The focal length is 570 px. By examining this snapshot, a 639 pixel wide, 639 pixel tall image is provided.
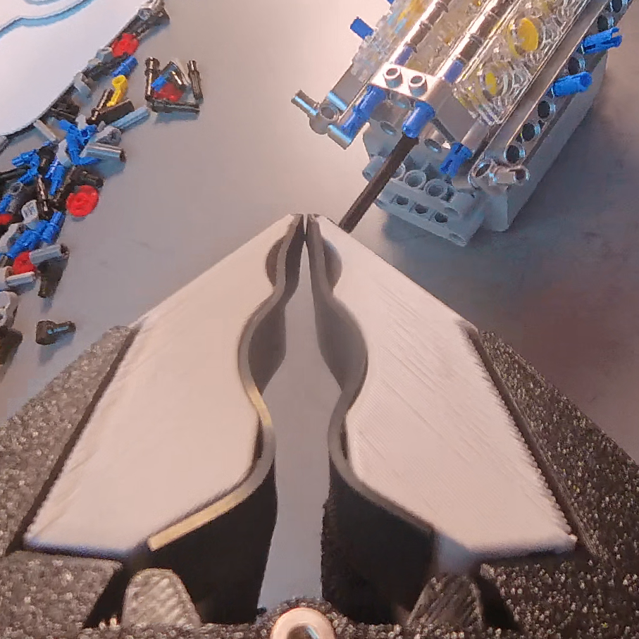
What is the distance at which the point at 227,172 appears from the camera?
0.804 ft

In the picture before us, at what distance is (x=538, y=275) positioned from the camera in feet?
0.612

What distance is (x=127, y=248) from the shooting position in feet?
0.805

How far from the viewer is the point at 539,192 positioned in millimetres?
198

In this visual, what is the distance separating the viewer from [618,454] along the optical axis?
7.7 cm

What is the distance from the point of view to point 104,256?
247 millimetres

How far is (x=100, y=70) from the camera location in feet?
0.966

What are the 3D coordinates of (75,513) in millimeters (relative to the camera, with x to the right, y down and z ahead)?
(-29, 23, 69)

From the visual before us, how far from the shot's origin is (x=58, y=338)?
0.772ft

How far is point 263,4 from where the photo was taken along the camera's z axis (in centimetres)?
28.3
